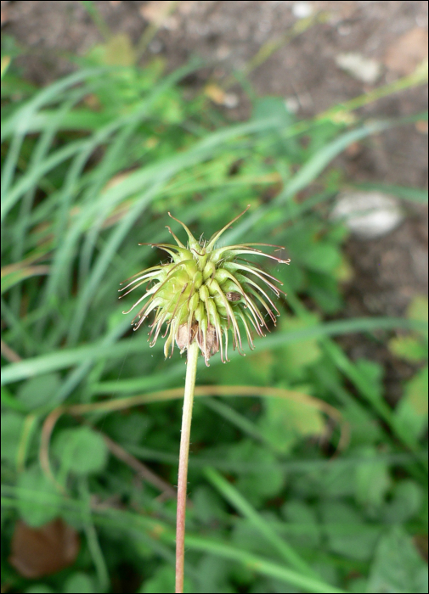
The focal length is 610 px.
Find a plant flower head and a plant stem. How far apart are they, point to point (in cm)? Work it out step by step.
Plant flower head: pixel (206, 294), depth ≈ 7.0 cm
Plant stem: pixel (184, 462), depth ≈ 7.1 cm
Gap in the image plane ≈ 2.0 cm
Depth gap = 7.1 − 7.0 = 0.1 cm
Straight-line distance = √(gap in the image plane² + depth gap²) = √(2.0² + 0.1²) = 2.0 cm
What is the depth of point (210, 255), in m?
0.071
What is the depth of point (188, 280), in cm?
7.1
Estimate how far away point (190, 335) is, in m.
0.070
